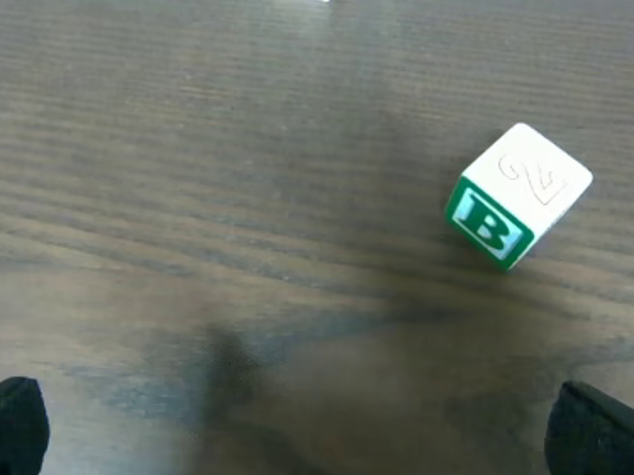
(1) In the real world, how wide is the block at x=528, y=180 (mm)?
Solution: 41 mm
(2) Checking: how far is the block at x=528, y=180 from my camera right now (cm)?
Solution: 17.2 cm
